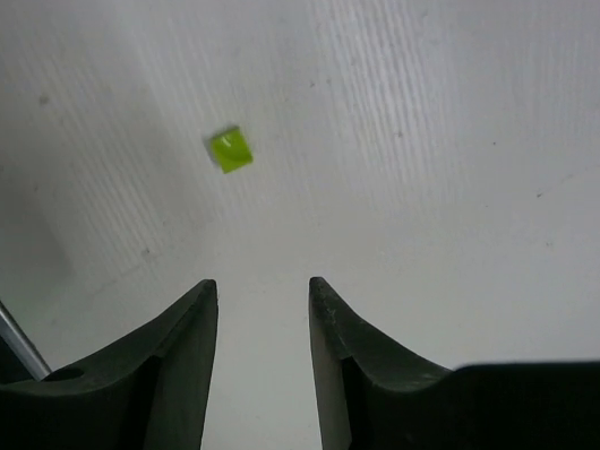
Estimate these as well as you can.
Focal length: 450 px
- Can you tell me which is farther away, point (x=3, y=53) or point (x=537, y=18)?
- Looks like point (x=537, y=18).
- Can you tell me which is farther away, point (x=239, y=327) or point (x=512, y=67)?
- Looks like point (x=239, y=327).
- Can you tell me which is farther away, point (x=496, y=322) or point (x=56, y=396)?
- Looks like point (x=496, y=322).
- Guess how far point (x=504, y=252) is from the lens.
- It's 28.3 cm away.
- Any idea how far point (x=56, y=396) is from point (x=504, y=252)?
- My estimate is 28.4 cm.
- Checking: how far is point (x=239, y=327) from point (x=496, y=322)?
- They're about 17.4 cm apart.
